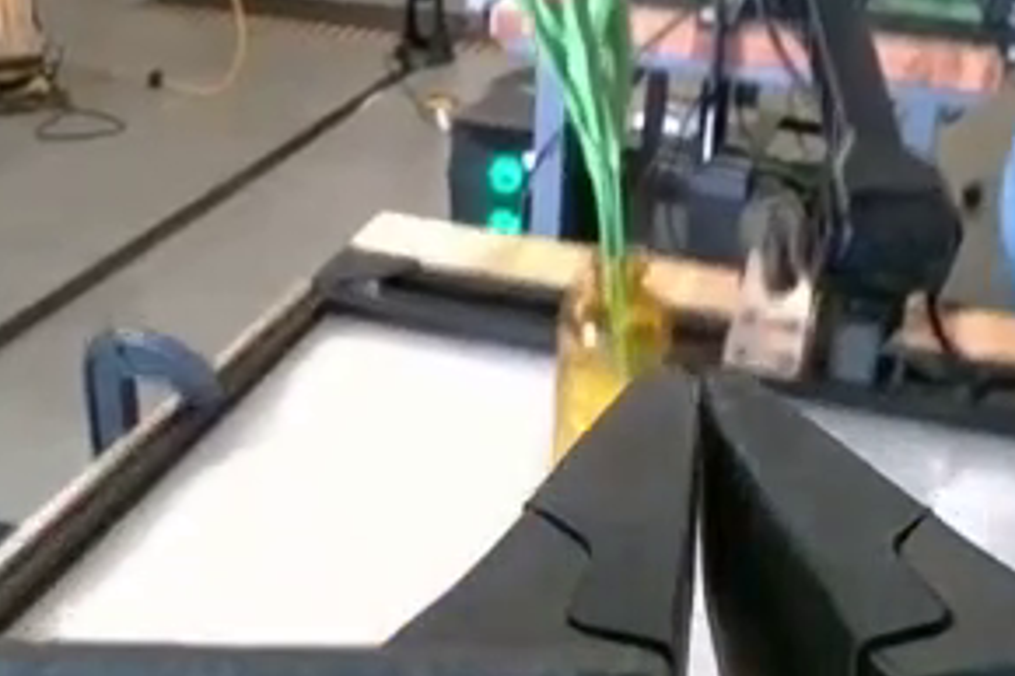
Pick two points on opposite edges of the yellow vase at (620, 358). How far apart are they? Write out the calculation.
Physical size ≈ 5.9 cm
Edge pixels: (556, 357), (661, 360)
Apparent size = √((661 - 556)² + (360 - 357)²) = 105 px
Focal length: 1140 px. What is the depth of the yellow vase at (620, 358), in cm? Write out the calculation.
Depth = focal length × physical size / apparent size = 1140 × 5.9 / 105 = 64.1 cm
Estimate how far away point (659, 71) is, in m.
1.735
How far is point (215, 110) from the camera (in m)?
3.741
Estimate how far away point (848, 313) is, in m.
0.716
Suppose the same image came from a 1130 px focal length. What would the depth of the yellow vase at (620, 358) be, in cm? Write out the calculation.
Depth = focal length × physical size / apparent size = 1130 × 5.9 / 105 = 63.5 cm
